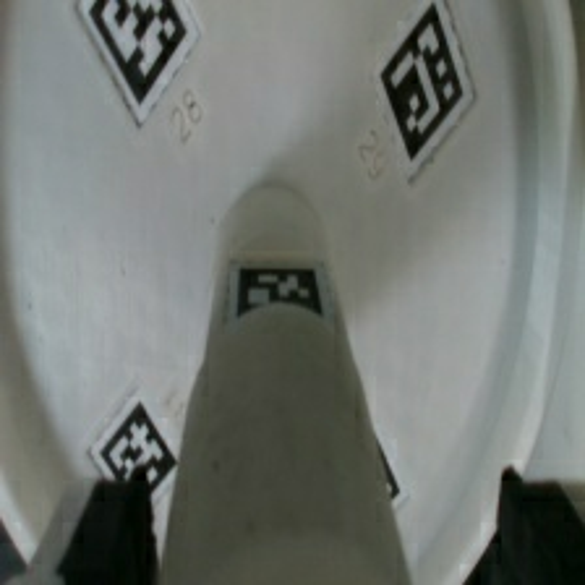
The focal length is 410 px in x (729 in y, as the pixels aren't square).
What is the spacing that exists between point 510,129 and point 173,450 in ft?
0.45

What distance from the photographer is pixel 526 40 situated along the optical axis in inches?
5.21

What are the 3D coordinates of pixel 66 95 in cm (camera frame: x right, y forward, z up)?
(-7.1, 12.9, 3.4)

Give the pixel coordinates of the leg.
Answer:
(283, 419)

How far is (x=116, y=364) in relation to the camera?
14.9 cm

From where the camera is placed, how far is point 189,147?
0.443 ft

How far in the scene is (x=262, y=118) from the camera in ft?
0.44

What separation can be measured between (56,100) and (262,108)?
0.06 m

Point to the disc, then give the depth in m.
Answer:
(288,105), 0.135 m

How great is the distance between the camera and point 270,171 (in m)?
0.14

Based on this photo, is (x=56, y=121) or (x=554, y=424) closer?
(x=56, y=121)

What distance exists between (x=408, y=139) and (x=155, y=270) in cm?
9.1

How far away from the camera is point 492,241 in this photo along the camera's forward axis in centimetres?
15.1

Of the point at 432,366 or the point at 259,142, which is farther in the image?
the point at 432,366

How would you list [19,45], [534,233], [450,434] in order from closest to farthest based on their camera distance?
[19,45] < [534,233] < [450,434]

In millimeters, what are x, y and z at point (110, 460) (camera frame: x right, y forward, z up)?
(-71, 158, -37)

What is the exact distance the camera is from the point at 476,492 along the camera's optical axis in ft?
0.56

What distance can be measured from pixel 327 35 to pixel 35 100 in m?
0.09

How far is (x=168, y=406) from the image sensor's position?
15.5 centimetres
